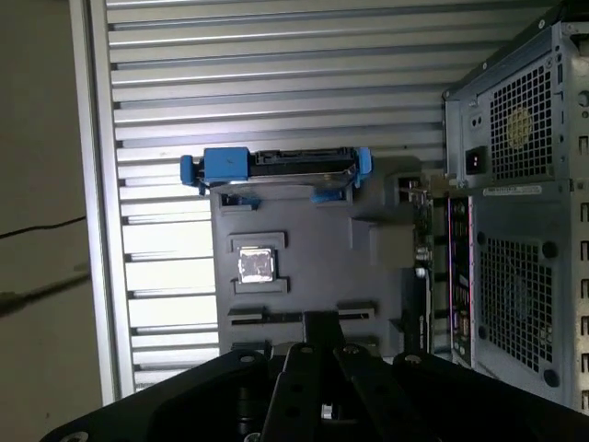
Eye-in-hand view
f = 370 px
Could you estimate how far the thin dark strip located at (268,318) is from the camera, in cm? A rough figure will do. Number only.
37
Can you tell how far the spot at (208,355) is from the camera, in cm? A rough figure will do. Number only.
38
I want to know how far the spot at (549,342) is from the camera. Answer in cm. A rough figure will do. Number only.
23
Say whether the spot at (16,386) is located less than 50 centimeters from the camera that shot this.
No.
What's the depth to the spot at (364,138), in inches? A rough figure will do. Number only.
15
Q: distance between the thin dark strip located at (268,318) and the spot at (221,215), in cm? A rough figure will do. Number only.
11
